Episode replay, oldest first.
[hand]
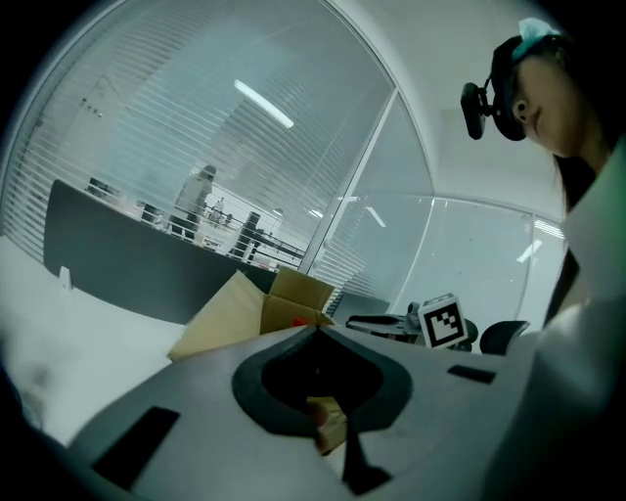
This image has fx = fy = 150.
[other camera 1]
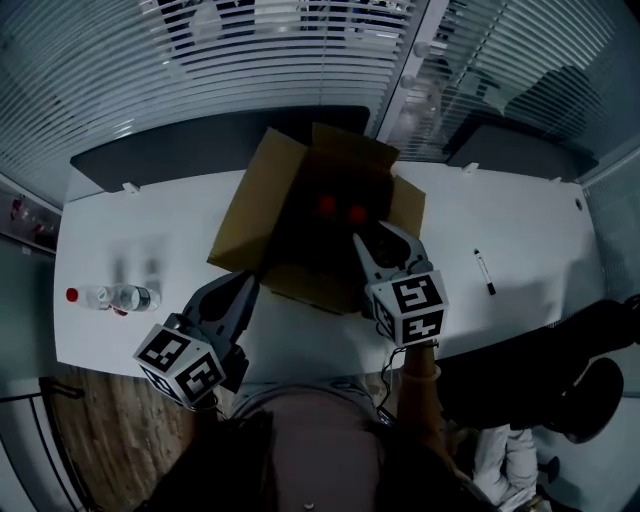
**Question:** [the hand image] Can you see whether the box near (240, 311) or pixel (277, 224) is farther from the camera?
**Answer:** Pixel (277, 224)

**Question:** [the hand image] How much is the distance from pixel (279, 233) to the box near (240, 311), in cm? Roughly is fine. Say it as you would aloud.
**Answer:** Thirty-three centimetres

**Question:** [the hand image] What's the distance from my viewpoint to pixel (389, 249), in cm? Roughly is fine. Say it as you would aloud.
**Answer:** Ninety-eight centimetres

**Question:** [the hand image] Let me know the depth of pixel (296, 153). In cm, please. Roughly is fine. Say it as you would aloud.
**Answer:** Forty-five centimetres

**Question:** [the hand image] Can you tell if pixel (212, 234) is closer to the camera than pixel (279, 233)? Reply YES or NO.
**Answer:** YES

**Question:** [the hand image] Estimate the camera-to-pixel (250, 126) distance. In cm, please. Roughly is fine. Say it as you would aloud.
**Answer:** Thirty-four centimetres

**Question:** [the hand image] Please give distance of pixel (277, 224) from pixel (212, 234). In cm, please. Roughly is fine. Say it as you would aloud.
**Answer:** Twenty-one centimetres

